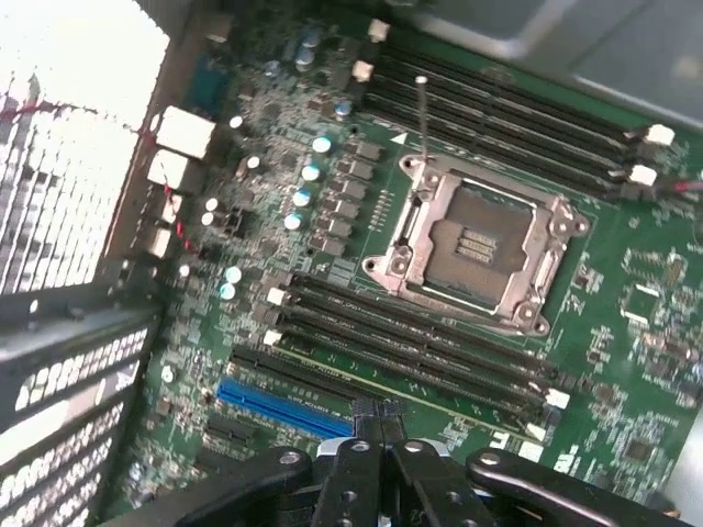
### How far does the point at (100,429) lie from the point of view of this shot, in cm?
approx. 20.7 cm

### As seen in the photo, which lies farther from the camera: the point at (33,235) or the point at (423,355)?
the point at (423,355)

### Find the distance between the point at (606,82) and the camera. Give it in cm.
approx. 20.8 cm

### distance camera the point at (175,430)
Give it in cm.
approx. 23.6 cm

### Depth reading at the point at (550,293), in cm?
approx. 22.6 cm

